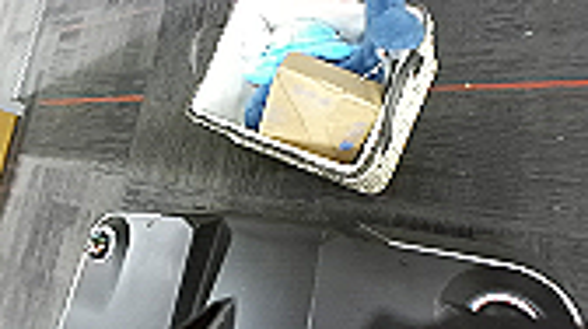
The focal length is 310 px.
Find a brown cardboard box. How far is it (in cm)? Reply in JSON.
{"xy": [323, 106], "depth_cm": 46.5}
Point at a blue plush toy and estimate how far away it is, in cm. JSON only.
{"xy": [393, 29], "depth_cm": 40.9}
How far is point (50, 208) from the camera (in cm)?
105.4
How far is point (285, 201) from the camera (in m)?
0.674
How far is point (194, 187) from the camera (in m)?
0.795
